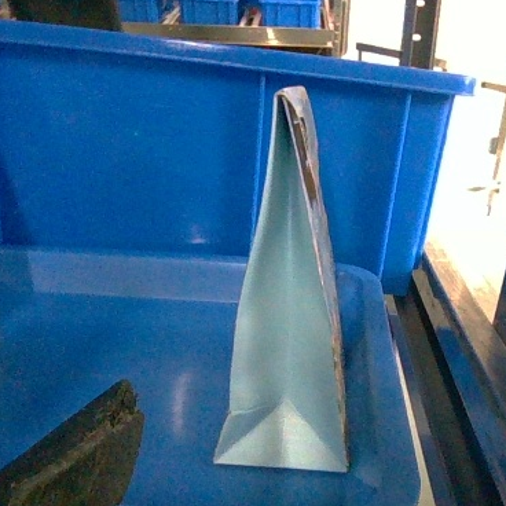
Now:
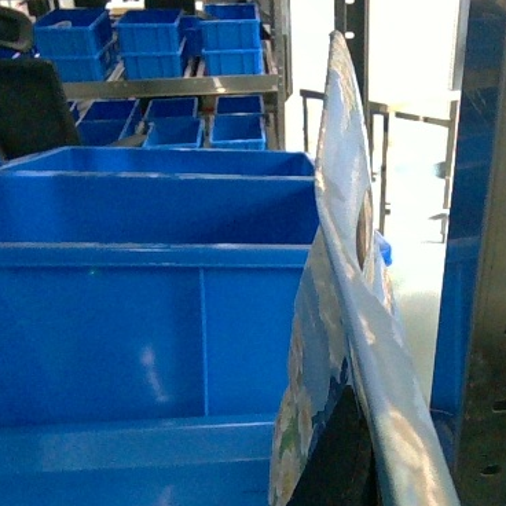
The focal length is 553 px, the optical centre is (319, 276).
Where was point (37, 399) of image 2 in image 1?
[71, 218]
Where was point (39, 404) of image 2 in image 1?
[72, 224]
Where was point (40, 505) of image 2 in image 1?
[65, 318]
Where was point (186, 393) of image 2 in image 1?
[229, 229]
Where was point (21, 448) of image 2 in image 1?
[49, 267]
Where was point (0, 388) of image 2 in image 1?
[33, 200]
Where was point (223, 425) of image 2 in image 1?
hidden
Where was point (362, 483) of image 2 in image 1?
on the gripper
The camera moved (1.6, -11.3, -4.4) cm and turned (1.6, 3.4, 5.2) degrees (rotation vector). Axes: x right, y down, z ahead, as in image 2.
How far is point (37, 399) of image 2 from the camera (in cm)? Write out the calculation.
Same point in image 1: (71, 218)
Lens distortion: small
With the camera's turn undone = (71, 218) rotated by (-1.6, -3.4, -5.2) degrees = (27, 257)
Disparity in y = 257 - 399 = -142 px
Pixels from centre = 257 - 276 = -19 px
Depth = (focal length * move down - pixels from centre * move ahead) / disparity = (553 * (-11.3) - (-19) * (-4.4)) / (-142) = (-6248.9 - 83.6) / (-142) = -6332.5 / (-142) = 44.6 cm
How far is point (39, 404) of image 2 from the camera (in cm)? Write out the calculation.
Same point in image 1: (72, 224)
Lens distortion: small
With the camera's turn undone = (72, 224) rotated by (-1.6, -3.4, -5.2) degrees = (29, 263)
Disparity in y = 263 - 404 = -141 px
Pixels from centre = 263 - 276 = -13 px
Depth = (focal length * move down - pixels from centre * move ahead) / disparity = (553 * (-11.3) - (-13) * (-4.4)) / (-141) = (-6248.9 - 57.2) / (-141) = -6306.1 / (-141) = 44.7 cm
